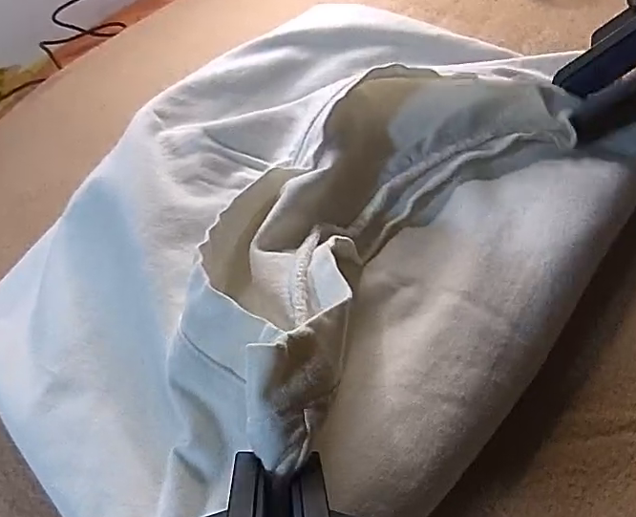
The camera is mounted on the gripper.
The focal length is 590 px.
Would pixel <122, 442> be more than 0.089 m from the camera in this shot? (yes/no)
yes
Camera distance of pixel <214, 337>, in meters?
approximately 0.13 m
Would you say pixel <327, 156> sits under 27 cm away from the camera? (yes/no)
yes
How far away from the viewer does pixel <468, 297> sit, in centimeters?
approximately 15 cm
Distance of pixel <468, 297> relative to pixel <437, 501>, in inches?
approximately 2 in
